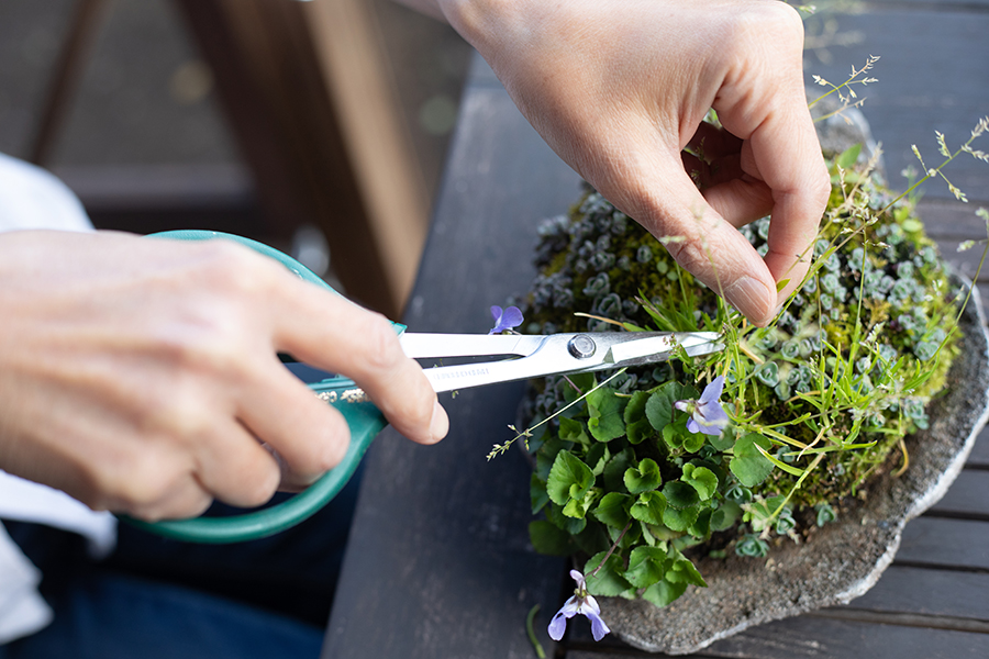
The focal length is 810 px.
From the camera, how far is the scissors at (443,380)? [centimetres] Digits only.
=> 23.0
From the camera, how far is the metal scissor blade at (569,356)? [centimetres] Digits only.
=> 24.0
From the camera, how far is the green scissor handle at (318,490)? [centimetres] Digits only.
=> 21.3
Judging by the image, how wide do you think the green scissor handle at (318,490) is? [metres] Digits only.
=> 0.070
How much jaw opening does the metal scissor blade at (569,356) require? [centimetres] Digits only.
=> 1.1
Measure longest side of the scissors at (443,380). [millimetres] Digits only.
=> 179
